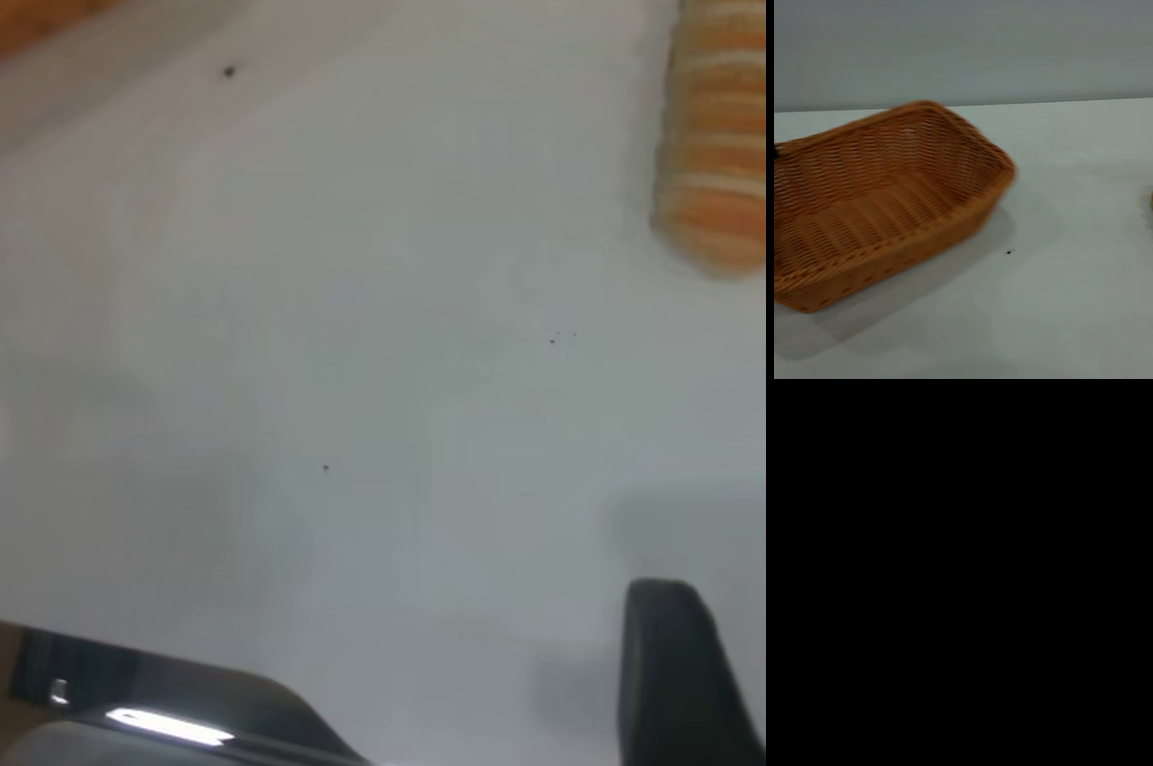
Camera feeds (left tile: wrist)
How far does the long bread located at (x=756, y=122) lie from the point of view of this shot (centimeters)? Close to 36.7 cm.
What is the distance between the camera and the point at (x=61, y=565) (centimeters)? Around 43.6 cm.
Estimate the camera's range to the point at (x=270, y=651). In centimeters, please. 41.7 cm or so.
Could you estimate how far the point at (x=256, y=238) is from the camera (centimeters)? Close to 43.8 cm.
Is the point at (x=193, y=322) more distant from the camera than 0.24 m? Yes.
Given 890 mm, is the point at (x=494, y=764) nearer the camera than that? Yes.
